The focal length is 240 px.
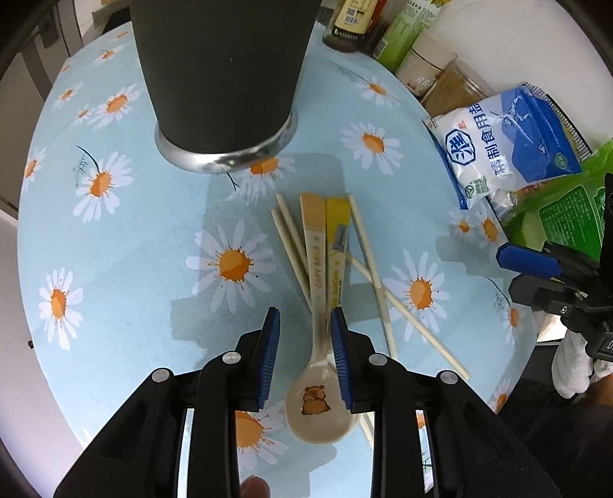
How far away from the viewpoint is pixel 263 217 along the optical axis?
0.149 meters

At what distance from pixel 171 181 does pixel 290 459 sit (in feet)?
0.677

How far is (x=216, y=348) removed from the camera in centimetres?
12.4

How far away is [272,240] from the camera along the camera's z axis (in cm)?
14.7

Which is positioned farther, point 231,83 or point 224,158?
point 224,158

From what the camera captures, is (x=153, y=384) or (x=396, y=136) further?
(x=396, y=136)

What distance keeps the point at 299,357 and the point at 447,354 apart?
0.398ft

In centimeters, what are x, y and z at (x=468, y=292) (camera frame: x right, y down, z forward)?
(14.4, 3.2, 17.6)

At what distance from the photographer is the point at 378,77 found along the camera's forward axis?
226 millimetres

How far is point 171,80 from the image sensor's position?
0.263 ft

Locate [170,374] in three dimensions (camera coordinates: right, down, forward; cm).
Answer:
(-4.8, 4.1, 6.4)

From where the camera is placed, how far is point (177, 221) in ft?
0.444

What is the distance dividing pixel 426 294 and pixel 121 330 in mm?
217

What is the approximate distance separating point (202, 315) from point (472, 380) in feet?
0.750

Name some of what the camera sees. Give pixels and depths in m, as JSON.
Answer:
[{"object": "cream spoon", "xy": [319, 360], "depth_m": 0.122}, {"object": "daisy cloth", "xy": [127, 261], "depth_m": 0.121}, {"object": "black holder", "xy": [226, 77], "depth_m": 0.086}]

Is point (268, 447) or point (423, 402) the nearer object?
point (423, 402)

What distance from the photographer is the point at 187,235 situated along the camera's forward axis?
13.5 cm

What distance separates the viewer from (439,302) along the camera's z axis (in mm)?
165
